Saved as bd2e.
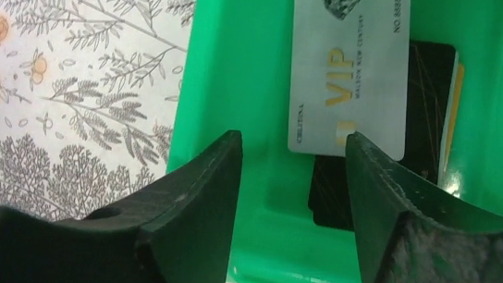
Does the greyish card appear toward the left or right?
Right.

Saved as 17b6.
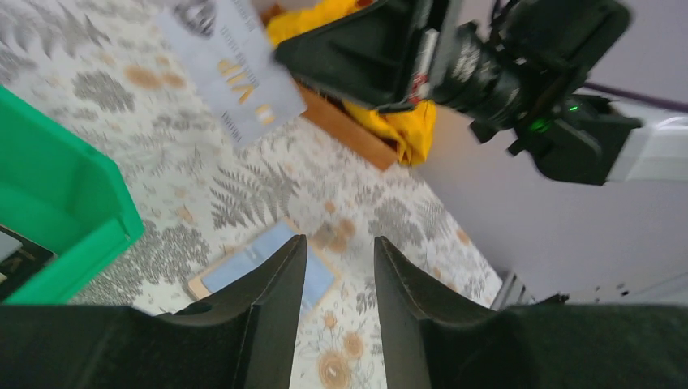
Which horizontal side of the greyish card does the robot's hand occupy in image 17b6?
Right.

